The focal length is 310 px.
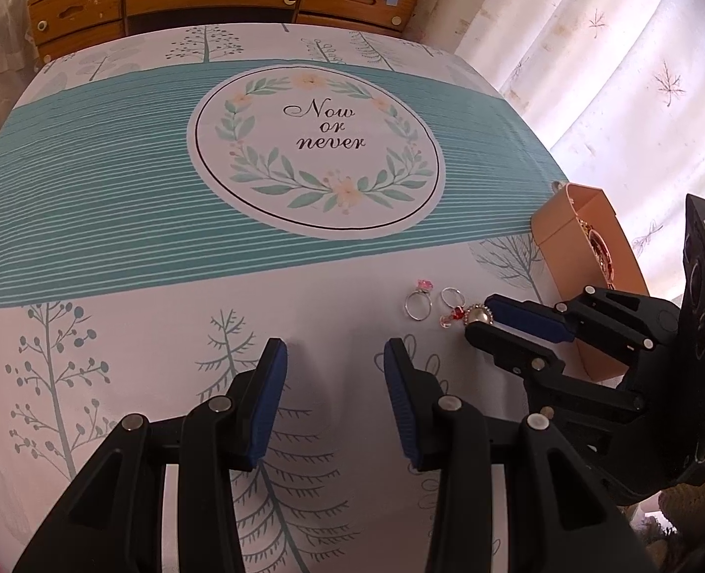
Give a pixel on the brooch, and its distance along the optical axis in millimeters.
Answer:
(477,317), 167 millimeters

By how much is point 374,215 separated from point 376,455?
0.136m

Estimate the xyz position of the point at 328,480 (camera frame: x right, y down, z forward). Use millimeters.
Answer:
(-10, 89, 119)

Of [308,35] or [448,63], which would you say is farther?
[448,63]

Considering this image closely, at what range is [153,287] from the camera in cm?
12.7

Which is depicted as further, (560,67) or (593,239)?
(560,67)

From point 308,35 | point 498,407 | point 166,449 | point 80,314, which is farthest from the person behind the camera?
point 308,35

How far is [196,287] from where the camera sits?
13.5 centimetres

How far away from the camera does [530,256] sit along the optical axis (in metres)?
0.220

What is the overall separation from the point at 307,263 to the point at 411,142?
0.484ft

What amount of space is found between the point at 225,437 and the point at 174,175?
0.156 m

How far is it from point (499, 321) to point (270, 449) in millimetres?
145

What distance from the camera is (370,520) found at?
115 millimetres

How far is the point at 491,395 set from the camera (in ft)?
0.526

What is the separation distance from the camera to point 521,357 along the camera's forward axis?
0.445 ft

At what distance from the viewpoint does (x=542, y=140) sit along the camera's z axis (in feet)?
1.488

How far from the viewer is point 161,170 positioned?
152 mm

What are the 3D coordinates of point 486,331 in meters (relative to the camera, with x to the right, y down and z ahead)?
(0.072, 0.025, 0.152)
